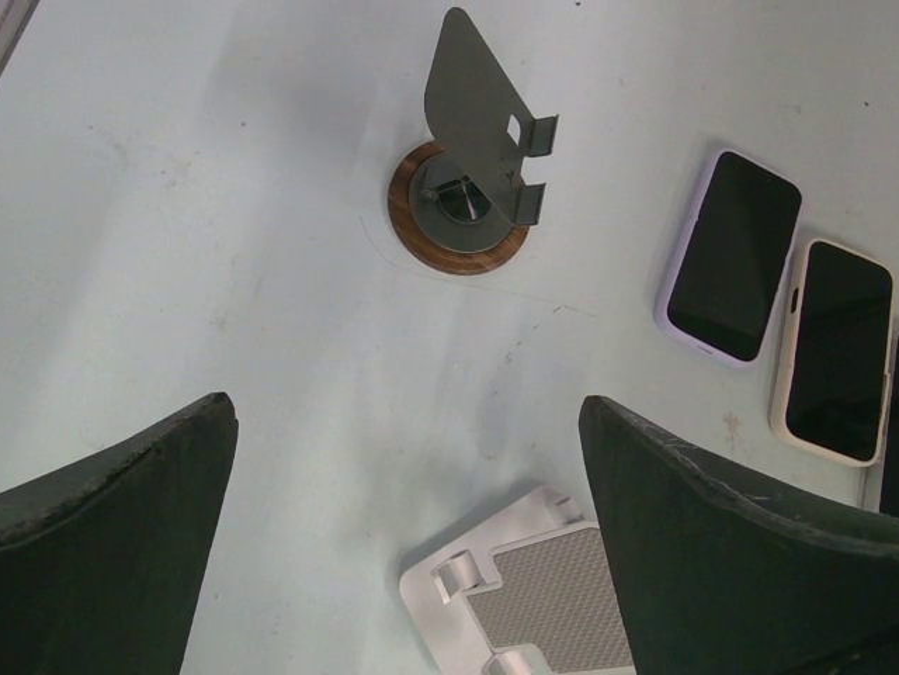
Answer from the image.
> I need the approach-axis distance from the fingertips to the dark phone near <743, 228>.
24.1 cm in the pointing direction.
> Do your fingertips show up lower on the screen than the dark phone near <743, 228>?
Yes.
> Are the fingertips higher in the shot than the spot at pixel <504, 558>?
Yes.
